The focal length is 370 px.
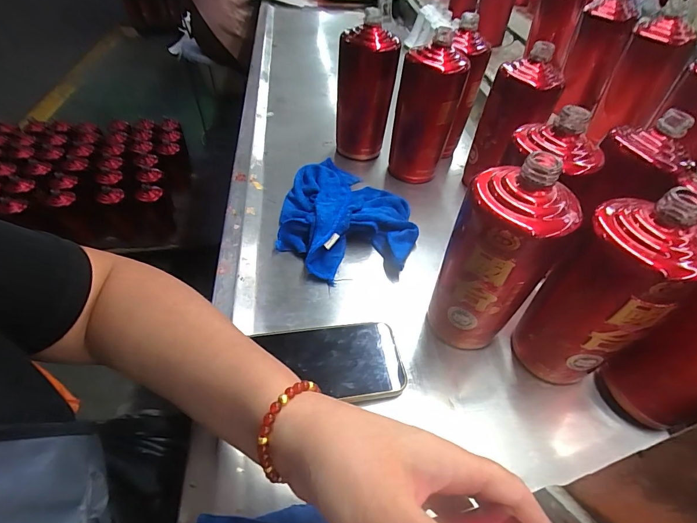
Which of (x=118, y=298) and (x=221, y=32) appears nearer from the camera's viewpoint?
(x=118, y=298)

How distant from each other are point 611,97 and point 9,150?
5.042ft

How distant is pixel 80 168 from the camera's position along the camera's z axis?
3.662 feet

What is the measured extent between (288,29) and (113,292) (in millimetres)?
962

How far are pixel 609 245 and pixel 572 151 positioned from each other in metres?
0.097

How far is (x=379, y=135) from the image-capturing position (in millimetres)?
573

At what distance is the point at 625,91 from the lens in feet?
1.885

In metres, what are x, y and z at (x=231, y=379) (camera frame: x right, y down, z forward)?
(-0.069, 0.070, 0.218)

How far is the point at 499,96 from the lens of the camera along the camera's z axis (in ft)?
1.558

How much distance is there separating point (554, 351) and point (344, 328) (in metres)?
0.194

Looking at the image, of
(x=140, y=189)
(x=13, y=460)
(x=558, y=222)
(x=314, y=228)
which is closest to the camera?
(x=13, y=460)

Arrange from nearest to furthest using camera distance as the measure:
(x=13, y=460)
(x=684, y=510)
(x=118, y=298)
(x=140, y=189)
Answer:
(x=684, y=510)
(x=13, y=460)
(x=118, y=298)
(x=140, y=189)

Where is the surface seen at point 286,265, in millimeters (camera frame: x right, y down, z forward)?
(-73, 6, 439)

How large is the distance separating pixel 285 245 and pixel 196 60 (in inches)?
50.42

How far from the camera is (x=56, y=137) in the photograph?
1.195 meters

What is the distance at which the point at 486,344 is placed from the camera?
384 millimetres

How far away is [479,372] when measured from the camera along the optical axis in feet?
1.201

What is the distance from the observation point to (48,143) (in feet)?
3.870

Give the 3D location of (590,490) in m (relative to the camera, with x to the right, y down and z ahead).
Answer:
(0.128, 0.122, 0.193)

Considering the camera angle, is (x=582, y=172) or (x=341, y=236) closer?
(x=582, y=172)

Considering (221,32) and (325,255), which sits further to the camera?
(221,32)

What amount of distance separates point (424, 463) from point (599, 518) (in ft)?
0.319

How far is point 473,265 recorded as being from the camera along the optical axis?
297mm
